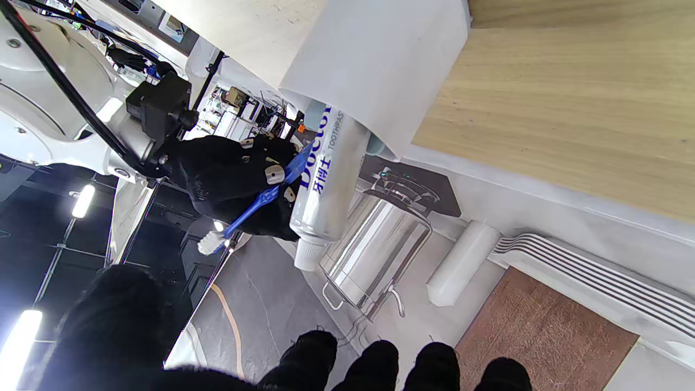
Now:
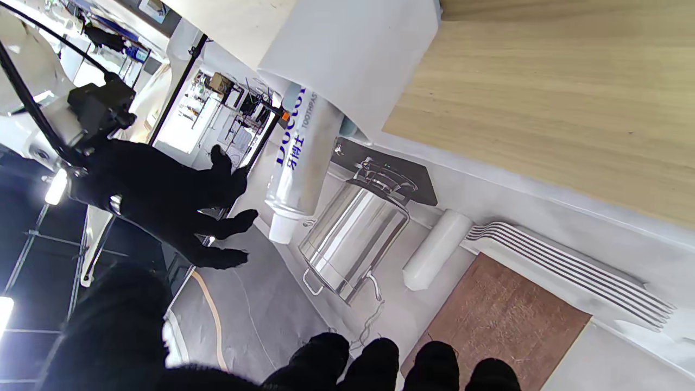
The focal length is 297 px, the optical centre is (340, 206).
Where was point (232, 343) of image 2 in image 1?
[251, 358]
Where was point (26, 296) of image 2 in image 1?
[53, 308]
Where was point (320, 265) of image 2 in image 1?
[340, 279]
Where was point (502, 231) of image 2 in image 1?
[533, 243]
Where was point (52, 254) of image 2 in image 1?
[79, 266]
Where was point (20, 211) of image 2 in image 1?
[48, 225]
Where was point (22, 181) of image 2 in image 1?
[50, 196]
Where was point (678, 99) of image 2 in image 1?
out of view
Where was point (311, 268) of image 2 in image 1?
[330, 282]
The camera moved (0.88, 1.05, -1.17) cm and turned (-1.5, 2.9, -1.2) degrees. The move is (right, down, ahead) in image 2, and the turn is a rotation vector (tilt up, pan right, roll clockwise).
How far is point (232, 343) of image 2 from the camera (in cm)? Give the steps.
In image 1: (251, 358)
Lens distortion: small
Without the rotation = (251, 358) rotated by (1.5, -2.9, 1.2) degrees = (233, 349)
Parallax in y = 349 - 343 = 6 px, too small to triangulate
Depth ≈ 83.3 cm
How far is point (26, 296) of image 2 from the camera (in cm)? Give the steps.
In image 1: (53, 308)
Lens distortion: small
Without the rotation = (53, 308) rotated by (1.5, -2.9, 1.2) degrees = (23, 298)
Parallax in x = 23 - 26 = -3 px, too small to triangulate
Depth ≈ 270.4 cm
